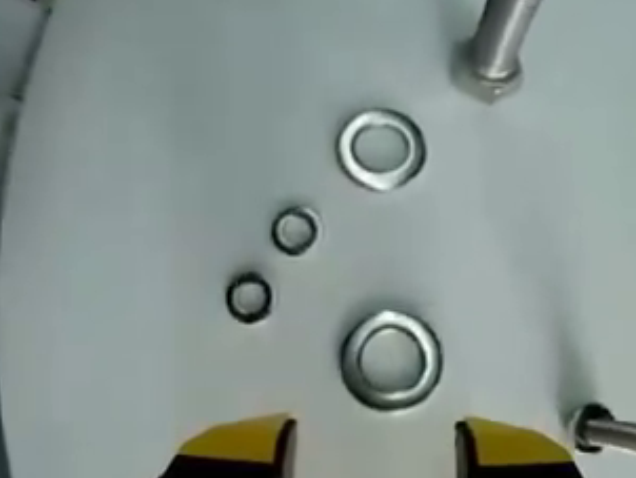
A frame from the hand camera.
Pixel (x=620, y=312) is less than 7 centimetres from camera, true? No.
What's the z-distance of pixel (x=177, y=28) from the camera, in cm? About 20 centimetres.
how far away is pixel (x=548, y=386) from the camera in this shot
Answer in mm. About 139 millimetres.
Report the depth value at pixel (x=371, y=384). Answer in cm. About 15 centimetres.
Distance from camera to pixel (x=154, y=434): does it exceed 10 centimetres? Yes.
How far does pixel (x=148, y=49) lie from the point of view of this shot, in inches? About 8 inches.
